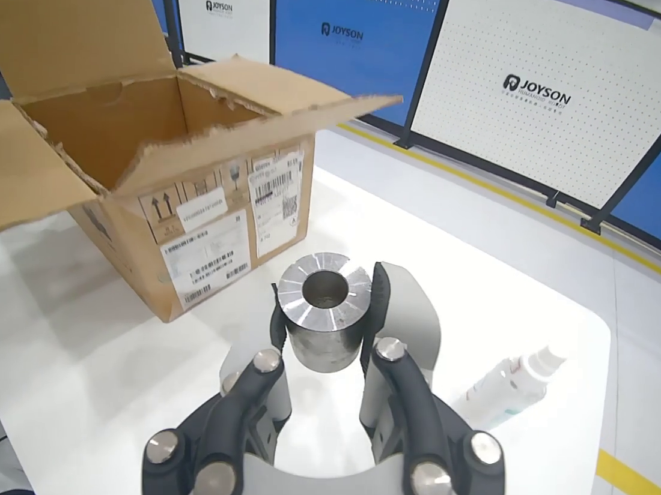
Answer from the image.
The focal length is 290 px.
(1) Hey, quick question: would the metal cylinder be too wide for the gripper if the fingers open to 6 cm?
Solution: no
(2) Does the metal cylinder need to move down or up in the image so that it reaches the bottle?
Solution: down
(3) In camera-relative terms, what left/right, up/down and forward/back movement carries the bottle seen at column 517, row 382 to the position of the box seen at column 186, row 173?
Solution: left by 25.4 cm, then up by 16.0 cm, then forward by 1.8 cm
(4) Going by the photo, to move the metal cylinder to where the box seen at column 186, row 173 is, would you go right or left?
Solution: left
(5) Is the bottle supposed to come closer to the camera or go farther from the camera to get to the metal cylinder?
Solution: closer
